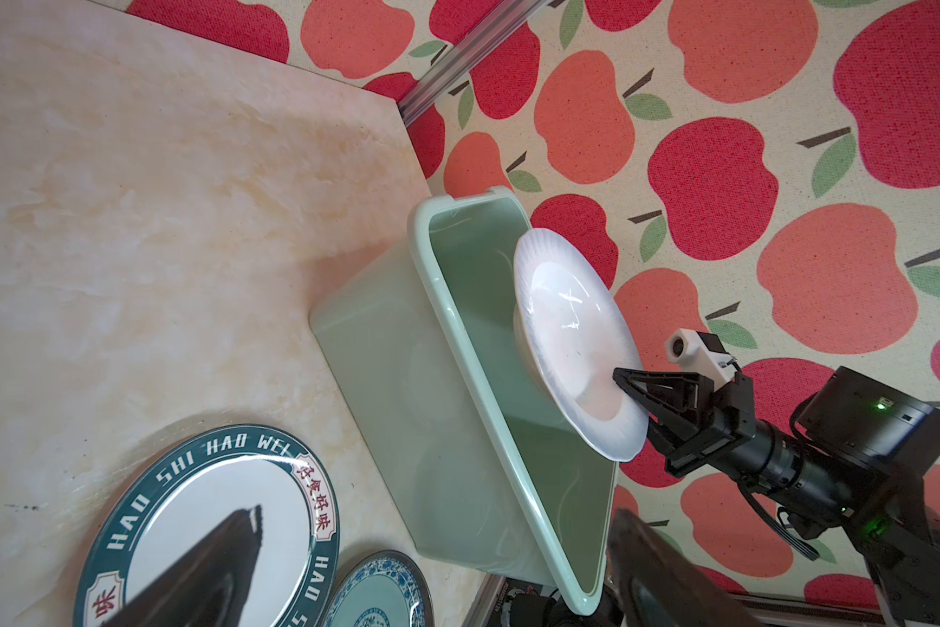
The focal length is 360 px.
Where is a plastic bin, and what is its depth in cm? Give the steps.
Location: (499, 484)
Edge pixels: (407, 239), (529, 580)
Apparent size = sqrt((529 - 407)**2 + (580 - 239)**2) = 362 px
Real size ~ 30.3 cm
Depth = focal length * real size / apparent size = 360 * 30.3 / 362 = 30.1 cm
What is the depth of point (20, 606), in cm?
20.4
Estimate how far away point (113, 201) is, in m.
0.293
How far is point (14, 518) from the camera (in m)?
0.211
